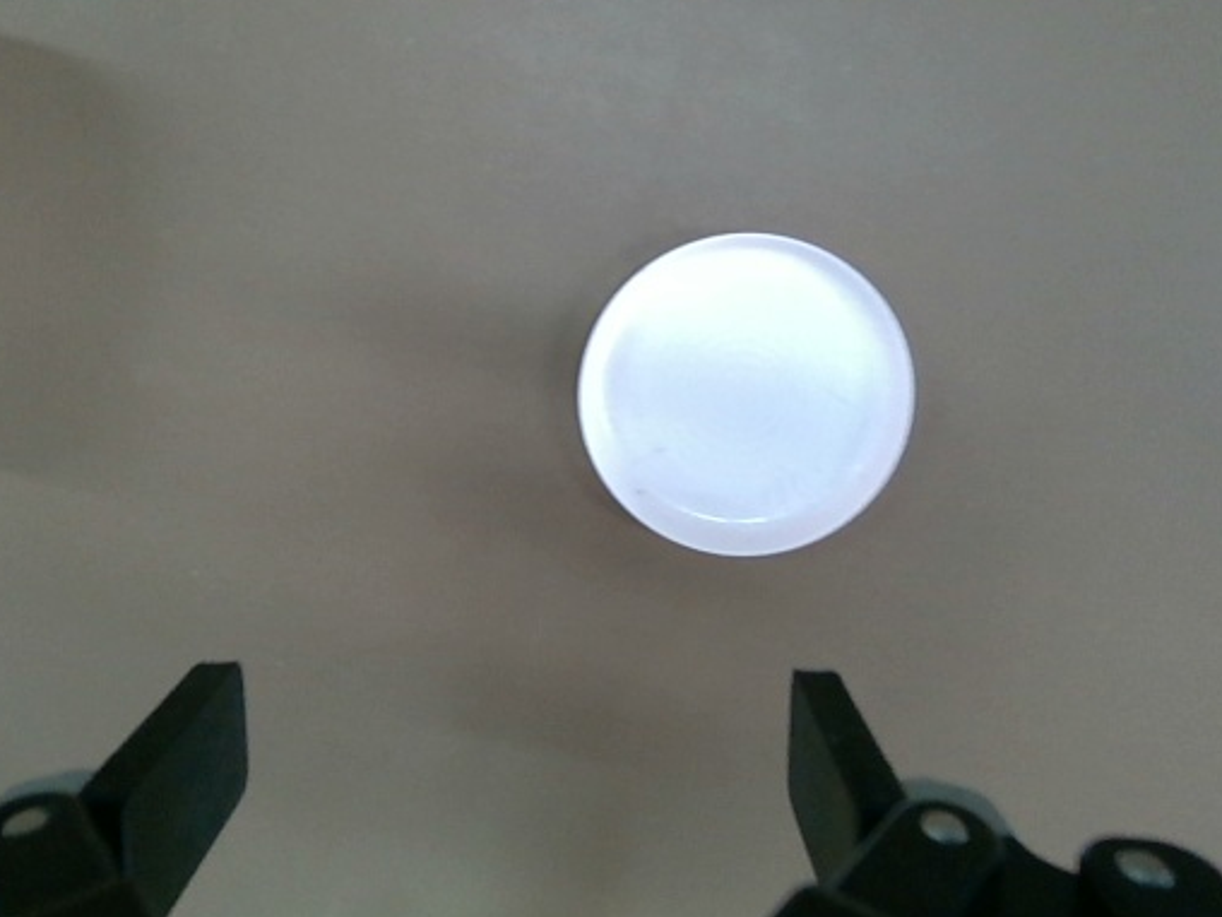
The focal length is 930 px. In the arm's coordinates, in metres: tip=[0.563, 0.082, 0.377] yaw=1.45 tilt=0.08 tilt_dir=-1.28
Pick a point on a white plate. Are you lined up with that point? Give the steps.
White plate: pixel (744, 386)
Where the gripper would land: (609, 361)
Gap right in the image ≈ 0.076 m
Gap up in the image ≈ -0.015 m
Image right, in the arm's axes = (cos(yaw), sin(yaw)) = (cos(1.45), sin(1.45)) = (0.121, 0.993)
Image up, in the arm's axes = (-sin(yaw), cos(yaw)) = (-0.993, 0.121)
Move = gap right × image right + gap up × image up = 0.076 × (0.121, 0.993) + (-0.015) × (-0.993, 0.121) = (0.024, 0.074) m
Goal = tip + move = (0.563, 0.082) + (0.024, 0.074) = (0.587, 0.156) m
Distance to move = √(0.024² + 0.074²) = 0.078 m
Lined up (within 0.02 m)? 0.078 ≥ 0.02, so no
